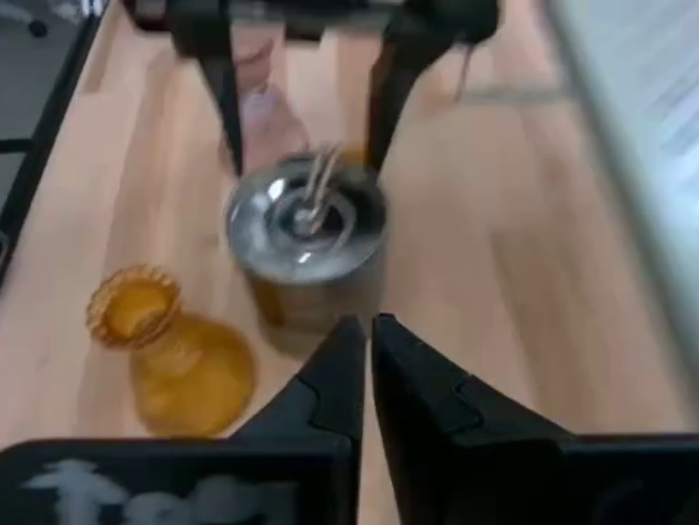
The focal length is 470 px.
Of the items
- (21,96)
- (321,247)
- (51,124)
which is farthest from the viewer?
(21,96)

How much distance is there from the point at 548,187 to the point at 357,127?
0.146 m

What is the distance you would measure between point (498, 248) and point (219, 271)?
0.588 ft

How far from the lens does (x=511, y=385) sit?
260 mm

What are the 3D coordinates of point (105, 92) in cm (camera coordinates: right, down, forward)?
(-21.0, -14.6, 39.8)

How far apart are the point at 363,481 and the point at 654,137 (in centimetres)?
32.6

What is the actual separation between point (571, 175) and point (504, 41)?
16.2 centimetres

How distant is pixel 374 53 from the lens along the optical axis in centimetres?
42.2

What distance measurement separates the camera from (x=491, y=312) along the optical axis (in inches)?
11.18

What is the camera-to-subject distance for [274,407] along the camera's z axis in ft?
0.215

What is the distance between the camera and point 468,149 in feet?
1.167

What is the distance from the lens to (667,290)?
290mm

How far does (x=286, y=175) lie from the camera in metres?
0.218

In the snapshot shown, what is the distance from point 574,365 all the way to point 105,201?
1.056 feet

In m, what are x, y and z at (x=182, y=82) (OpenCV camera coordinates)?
(-0.145, -0.156, 0.404)

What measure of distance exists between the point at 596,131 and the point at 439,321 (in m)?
0.205

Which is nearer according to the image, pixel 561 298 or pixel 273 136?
pixel 561 298

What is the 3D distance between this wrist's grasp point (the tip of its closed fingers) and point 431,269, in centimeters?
19.7

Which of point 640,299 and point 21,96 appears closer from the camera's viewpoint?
point 640,299

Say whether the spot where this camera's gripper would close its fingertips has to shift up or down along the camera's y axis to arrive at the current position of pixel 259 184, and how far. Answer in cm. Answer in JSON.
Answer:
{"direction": "up", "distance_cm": 5.3}

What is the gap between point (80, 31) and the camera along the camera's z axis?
449 mm

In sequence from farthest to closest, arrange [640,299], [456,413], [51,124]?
[51,124]
[640,299]
[456,413]

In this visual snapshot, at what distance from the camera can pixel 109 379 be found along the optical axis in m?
0.263

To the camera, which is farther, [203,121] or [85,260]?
[203,121]

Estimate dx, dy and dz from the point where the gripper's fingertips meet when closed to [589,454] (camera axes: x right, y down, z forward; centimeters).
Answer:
(1.2, -0.3, -7.3)

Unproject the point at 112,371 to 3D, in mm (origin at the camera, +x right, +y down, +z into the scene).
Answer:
(-135, 62, 266)

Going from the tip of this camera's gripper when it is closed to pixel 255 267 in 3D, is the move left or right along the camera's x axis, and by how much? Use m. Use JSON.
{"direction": "left", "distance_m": 0.046}
